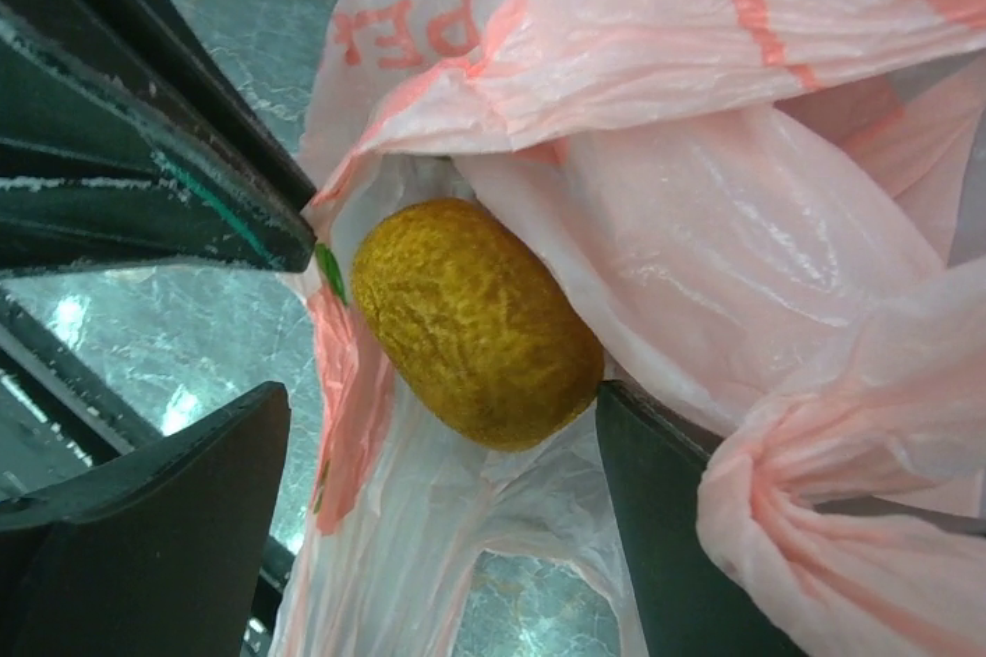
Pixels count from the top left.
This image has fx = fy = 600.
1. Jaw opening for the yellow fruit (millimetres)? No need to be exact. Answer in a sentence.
To grasp the yellow fruit, the gripper must open about 40 mm.
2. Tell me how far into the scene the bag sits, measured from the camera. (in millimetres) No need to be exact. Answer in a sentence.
The estimated depth of the bag from the camera is 109 mm.
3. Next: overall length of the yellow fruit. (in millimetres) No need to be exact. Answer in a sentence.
The longest measurement of the yellow fruit is around 60 mm.
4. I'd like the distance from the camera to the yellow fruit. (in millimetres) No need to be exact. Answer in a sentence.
The distance between the camera and the yellow fruit comes out to 125 mm.
